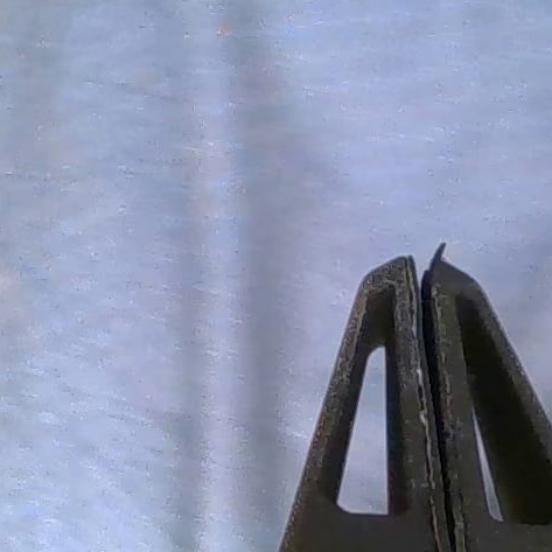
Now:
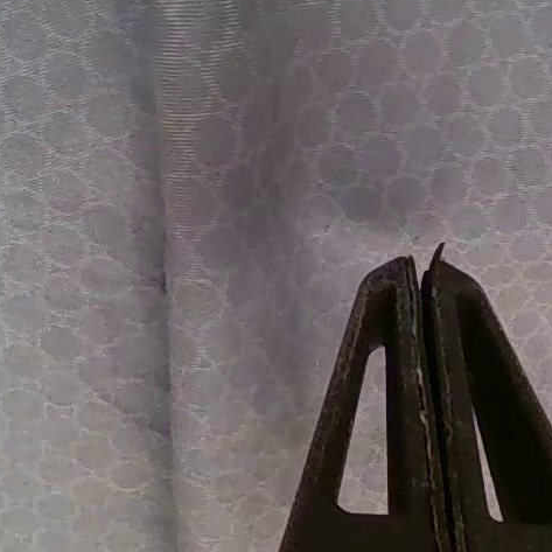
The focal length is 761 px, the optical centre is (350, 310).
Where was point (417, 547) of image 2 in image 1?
on the gripper
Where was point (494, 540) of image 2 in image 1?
on the gripper
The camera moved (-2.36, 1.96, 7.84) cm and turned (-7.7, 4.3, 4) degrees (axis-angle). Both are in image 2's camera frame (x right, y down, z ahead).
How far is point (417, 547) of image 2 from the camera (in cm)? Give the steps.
Same point in image 1: it moves with the camera, so can't triangulate
Depth ≈ 7.6 cm
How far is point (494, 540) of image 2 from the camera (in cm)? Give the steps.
Same point in image 1: it moves with the camera, so can't triangulate
Depth ≈ 7.6 cm
